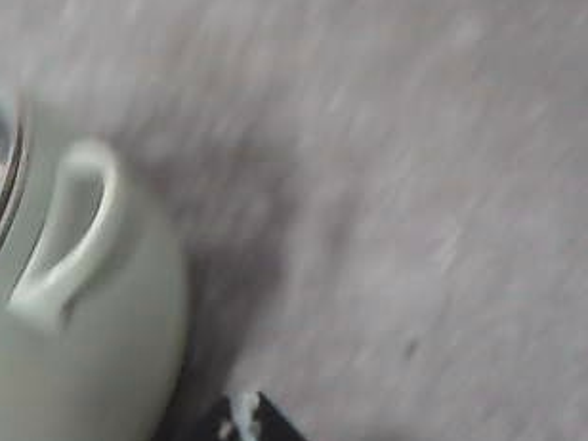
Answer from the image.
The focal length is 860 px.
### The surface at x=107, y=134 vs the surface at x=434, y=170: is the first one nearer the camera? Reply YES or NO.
NO

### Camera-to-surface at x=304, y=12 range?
about 53.0 centimeters

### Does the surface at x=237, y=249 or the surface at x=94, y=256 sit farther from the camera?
the surface at x=237, y=249

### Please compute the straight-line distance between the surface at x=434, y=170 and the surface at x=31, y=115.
about 18.4 centimeters

